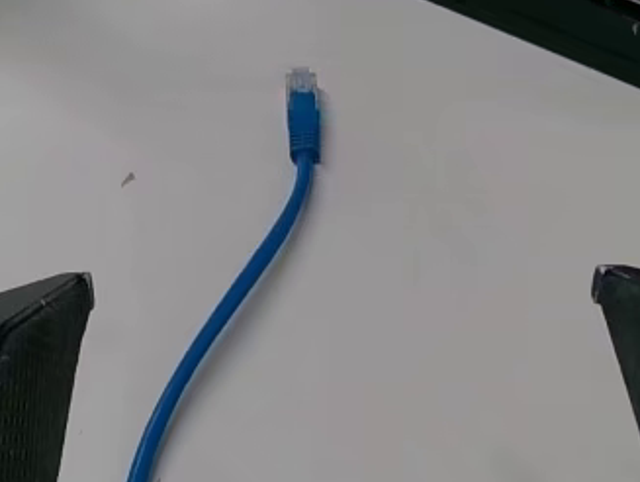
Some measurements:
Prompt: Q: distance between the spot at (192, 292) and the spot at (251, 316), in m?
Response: approximately 0.019 m

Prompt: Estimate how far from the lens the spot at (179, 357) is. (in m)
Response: approximately 0.211 m

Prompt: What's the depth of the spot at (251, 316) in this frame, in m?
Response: approximately 0.221 m

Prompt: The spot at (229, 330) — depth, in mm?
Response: approximately 217 mm

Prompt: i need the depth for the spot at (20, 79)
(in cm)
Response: approximately 28.0 cm

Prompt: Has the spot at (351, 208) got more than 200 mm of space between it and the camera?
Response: yes

